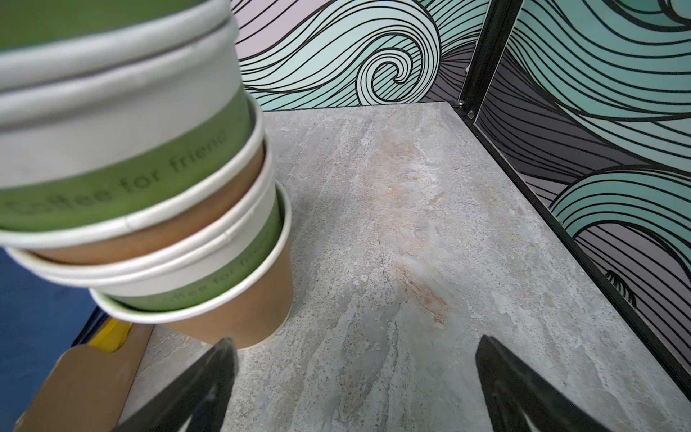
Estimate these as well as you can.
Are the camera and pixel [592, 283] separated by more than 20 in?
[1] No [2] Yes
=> [1] No
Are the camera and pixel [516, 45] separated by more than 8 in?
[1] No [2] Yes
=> [2] Yes
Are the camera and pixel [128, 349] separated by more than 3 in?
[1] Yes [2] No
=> [1] Yes
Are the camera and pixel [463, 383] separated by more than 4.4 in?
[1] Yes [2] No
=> [1] Yes
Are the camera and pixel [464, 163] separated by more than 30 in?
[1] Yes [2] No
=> [2] No
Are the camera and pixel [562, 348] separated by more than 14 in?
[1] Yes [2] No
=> [2] No
